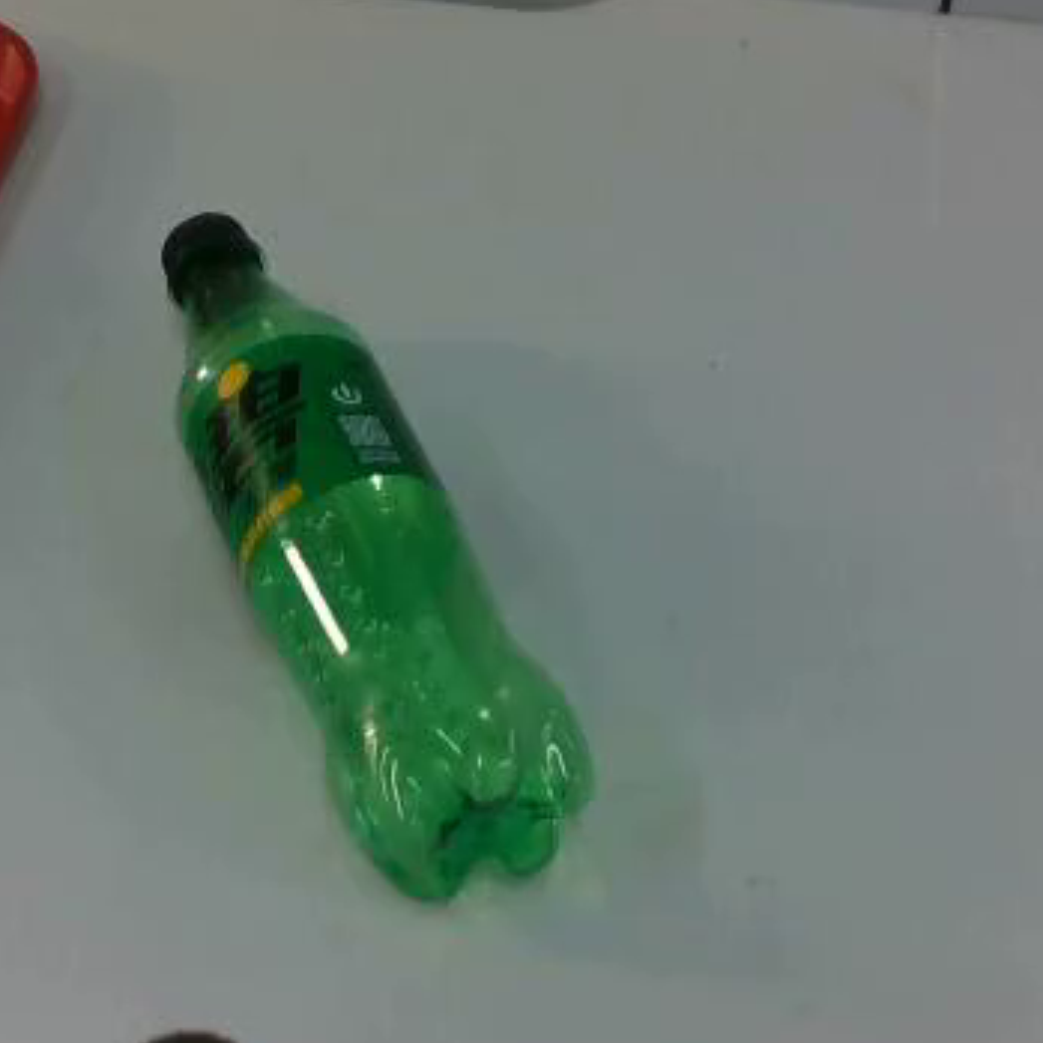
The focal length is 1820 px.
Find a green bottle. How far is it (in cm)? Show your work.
Position in the image: (455, 745)
Opposite edges: (254, 606), (446, 498)
Span in pixels = sqrt((446 - 254)^2 + (606 - 498)^2) = 220 px
True span: about 5.8 cm
Distance = focal length * true span / span in pixels = 1820 * 5.8 / 220 = 48.0 cm
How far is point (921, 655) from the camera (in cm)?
50.7
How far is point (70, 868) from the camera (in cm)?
46.3
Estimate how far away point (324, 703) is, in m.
0.47
